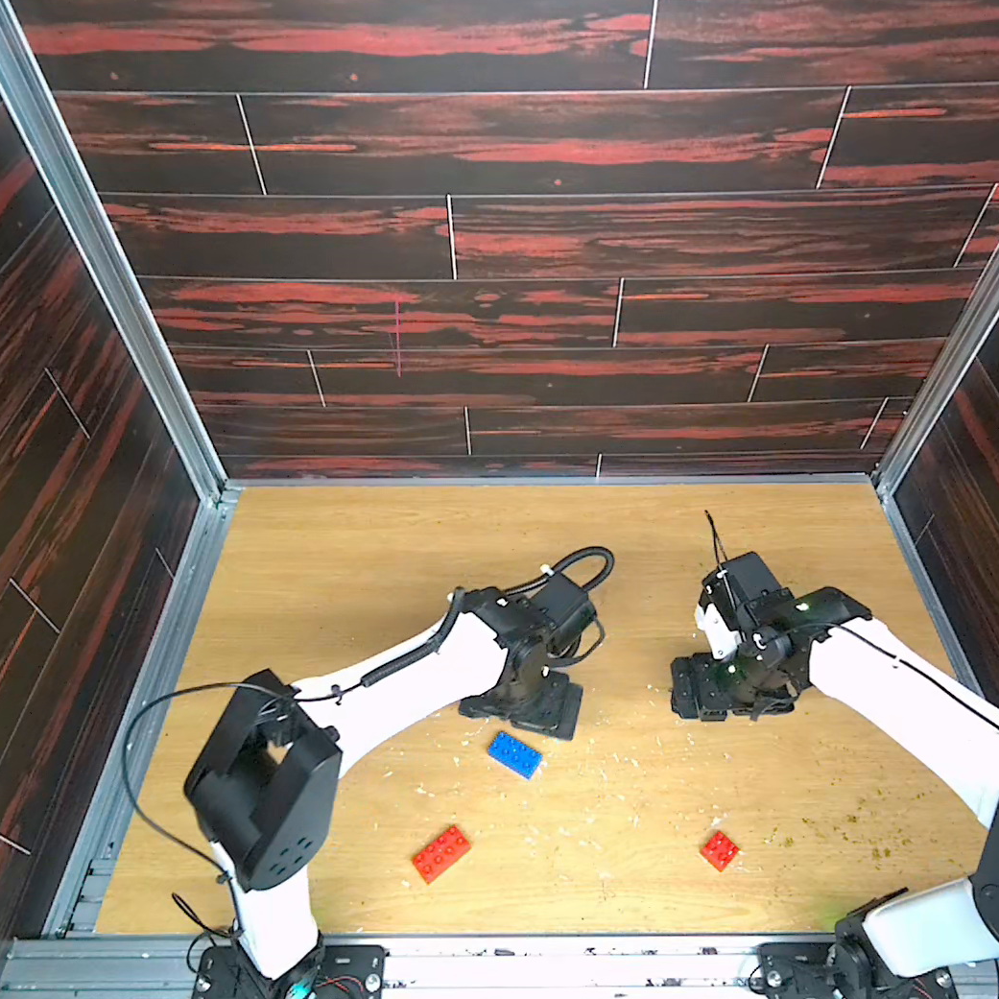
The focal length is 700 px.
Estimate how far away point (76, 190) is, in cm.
84.8
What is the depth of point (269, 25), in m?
0.732
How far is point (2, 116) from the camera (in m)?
0.776
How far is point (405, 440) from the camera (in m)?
1.177
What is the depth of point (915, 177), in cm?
85.9
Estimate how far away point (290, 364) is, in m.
1.061
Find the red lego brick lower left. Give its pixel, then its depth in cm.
(445, 851), 82.9 cm
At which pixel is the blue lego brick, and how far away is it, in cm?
(506, 750), 90.3 cm
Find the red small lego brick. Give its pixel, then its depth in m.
(721, 851), 0.825 m
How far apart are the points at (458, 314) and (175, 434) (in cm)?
51.5
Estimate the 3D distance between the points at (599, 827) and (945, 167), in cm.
90.6
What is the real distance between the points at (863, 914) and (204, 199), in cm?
107.6
